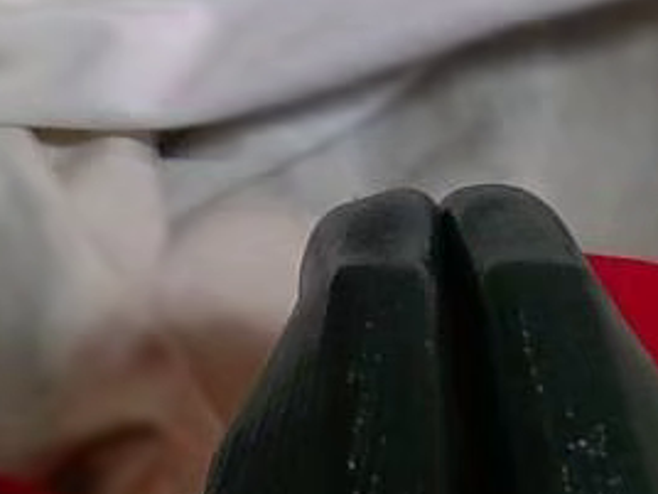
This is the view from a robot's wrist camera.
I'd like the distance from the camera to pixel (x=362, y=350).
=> Its depth is about 0.067 metres.
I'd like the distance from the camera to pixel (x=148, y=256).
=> Its depth is about 0.193 metres.
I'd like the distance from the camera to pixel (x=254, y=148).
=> Its depth is about 0.208 metres.
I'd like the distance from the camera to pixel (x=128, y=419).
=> Its depth is about 0.180 metres.
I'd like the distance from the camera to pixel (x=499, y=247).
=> Its depth is about 0.080 metres.
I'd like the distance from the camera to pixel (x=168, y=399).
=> Its depth is about 0.183 metres.
